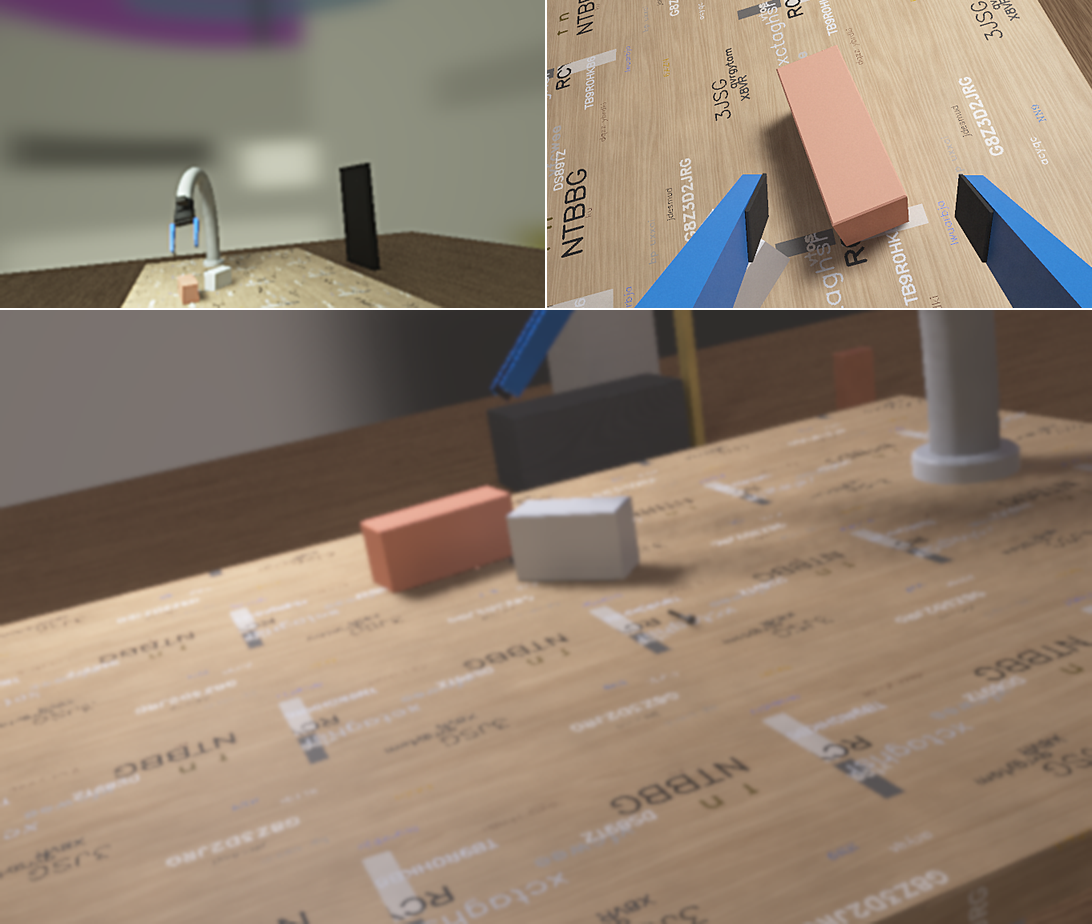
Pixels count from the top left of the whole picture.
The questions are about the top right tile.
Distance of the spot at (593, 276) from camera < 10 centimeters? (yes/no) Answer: no
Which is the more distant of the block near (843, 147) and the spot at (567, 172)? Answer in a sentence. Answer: In terms of distance to the camera, between the block near (843, 147) and the spot at (567, 172) the larger belongs to the spot at (567, 172).
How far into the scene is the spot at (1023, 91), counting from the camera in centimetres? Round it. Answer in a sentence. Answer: In this image, the depth of the spot at (1023, 91) is roughly 30 centimeters.
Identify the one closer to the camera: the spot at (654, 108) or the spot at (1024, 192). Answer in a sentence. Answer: Between the spot at (654, 108) and the spot at (1024, 192), the lens is nearest to the spot at (1024, 192).
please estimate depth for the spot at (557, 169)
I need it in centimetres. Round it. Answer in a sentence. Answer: The z-distance from the camera to the spot at (557, 169) is 36 centimeters.
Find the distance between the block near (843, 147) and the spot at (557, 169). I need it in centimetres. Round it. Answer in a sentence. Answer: Taking depth into account, the block near (843, 147) and the spot at (557, 169) are 26 centimeters apart.
